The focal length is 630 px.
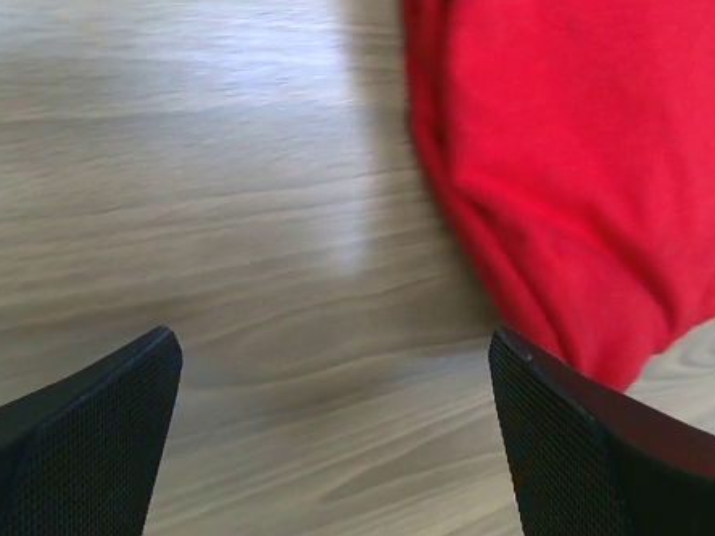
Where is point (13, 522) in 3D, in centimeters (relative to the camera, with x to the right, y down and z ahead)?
(-4.3, 3.2, 7.8)

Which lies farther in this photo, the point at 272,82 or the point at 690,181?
the point at 690,181

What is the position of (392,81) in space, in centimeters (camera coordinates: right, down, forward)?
(1.2, -6.5, 21.8)

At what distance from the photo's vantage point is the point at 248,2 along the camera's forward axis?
0.187 m

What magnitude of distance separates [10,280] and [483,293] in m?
0.175

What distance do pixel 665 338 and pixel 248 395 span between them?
0.196 m

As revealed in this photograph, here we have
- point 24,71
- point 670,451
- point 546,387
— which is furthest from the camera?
point 24,71

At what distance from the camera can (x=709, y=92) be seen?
0.892ft

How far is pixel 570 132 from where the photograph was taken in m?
0.236

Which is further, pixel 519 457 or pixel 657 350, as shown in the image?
pixel 657 350

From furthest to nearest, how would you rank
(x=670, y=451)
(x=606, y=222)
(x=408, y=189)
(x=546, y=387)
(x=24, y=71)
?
(x=606, y=222)
(x=408, y=189)
(x=24, y=71)
(x=546, y=387)
(x=670, y=451)

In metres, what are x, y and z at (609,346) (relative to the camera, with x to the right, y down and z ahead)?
(0.107, 0.034, 0.268)

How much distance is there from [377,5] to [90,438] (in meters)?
0.166

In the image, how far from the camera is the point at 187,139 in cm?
18.7

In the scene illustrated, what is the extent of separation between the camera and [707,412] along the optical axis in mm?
388

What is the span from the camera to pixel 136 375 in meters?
0.119

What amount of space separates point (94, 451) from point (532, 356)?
0.260 ft

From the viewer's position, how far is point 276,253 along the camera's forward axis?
211mm

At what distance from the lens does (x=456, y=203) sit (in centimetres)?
22.5

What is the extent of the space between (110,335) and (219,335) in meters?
0.034

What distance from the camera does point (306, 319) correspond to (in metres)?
0.223

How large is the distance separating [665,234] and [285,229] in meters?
0.170

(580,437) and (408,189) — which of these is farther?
(408,189)
